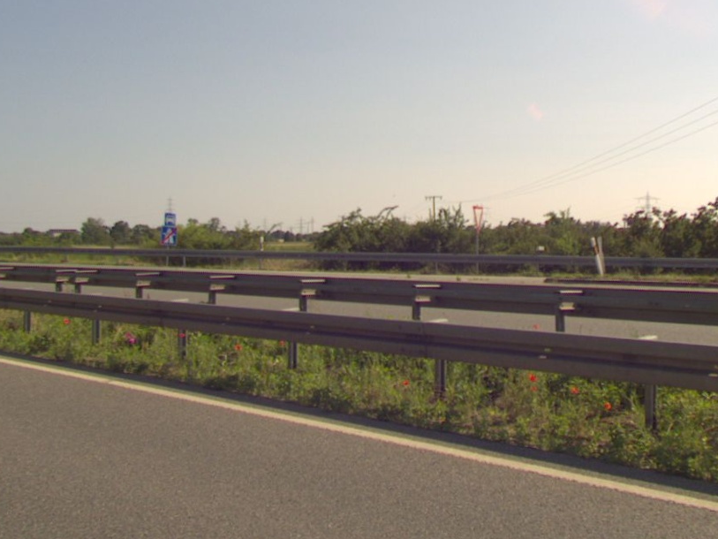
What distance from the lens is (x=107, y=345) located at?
453 inches

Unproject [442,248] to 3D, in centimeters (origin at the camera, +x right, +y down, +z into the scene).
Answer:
(353, -88, 3684)

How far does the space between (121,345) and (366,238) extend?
90.7 ft

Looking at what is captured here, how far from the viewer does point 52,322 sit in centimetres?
1233

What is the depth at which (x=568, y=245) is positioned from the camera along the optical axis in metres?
35.0

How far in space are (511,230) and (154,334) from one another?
27.2m

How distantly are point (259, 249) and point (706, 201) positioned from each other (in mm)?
18504

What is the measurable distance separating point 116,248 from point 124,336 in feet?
99.0

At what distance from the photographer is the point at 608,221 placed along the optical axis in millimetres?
35607

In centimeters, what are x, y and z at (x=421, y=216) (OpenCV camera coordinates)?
(271, -220, 3734)

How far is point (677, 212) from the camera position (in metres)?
34.9

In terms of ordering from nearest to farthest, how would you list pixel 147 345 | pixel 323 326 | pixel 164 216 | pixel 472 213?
pixel 323 326 < pixel 147 345 < pixel 472 213 < pixel 164 216

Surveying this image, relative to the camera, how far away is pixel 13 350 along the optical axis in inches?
440

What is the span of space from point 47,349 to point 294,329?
14.4ft

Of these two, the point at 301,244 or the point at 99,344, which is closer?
the point at 99,344

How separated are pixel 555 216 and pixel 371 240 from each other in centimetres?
801

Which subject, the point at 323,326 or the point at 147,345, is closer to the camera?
the point at 323,326

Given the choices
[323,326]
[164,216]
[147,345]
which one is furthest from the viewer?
[164,216]

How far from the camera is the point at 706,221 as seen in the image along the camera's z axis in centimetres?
3454

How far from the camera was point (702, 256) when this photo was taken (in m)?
30.0

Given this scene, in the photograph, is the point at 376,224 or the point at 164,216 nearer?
the point at 376,224

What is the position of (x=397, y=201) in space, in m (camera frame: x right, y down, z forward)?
(1.82, -3.03, 39.94)

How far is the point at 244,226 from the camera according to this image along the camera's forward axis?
1684 inches
